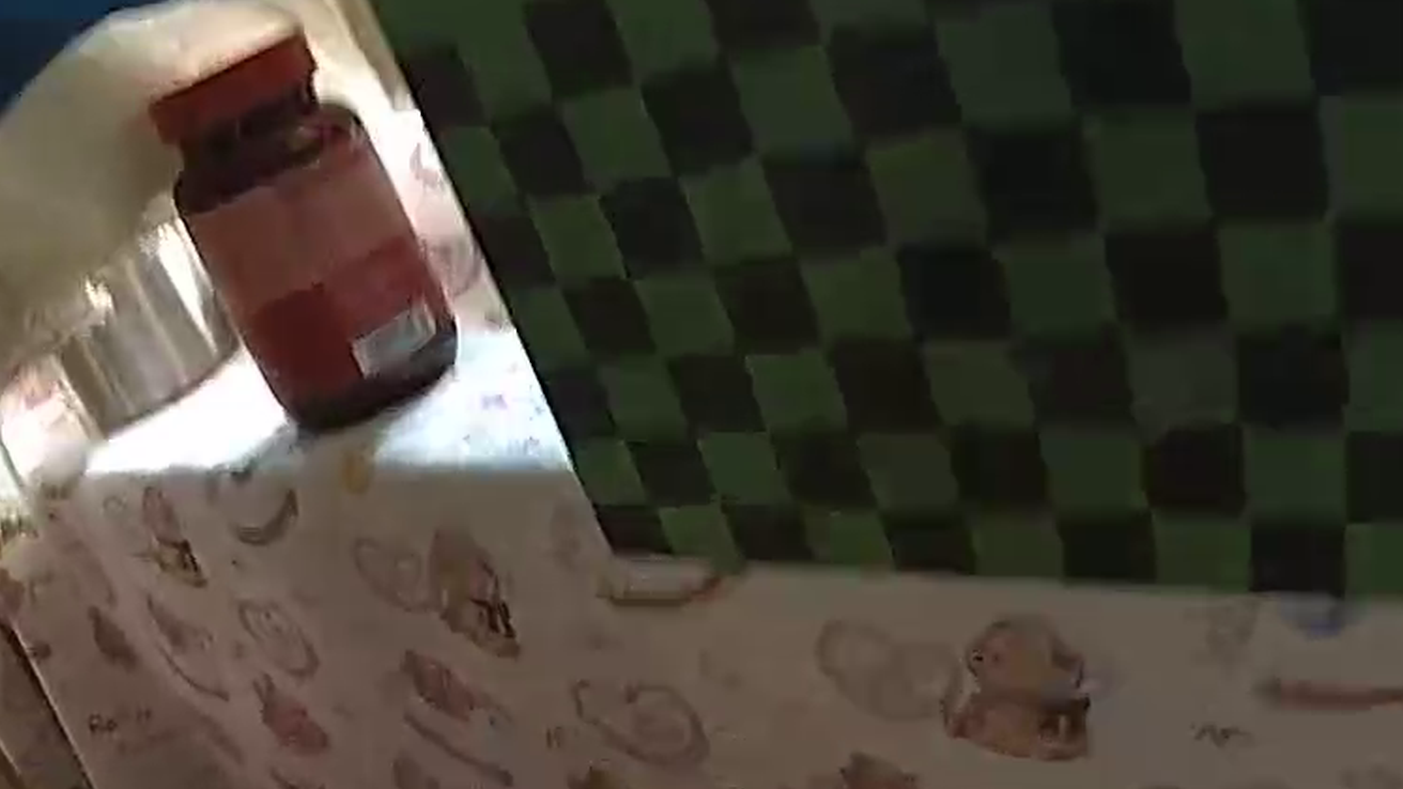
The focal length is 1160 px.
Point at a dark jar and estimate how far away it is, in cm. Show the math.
Location: (312, 254)
Edge pixels: (214, 281), (394, 191)
Apparent size = √((394 − 214)² + (281 − 191)²) = 201 px
Real size ≈ 5.3 cm
Depth = focal length × real size / apparent size = 1160 × 5.3 / 201 = 30.6 cm
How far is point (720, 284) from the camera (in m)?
0.15
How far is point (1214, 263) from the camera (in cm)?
11.1
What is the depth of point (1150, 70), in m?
0.10
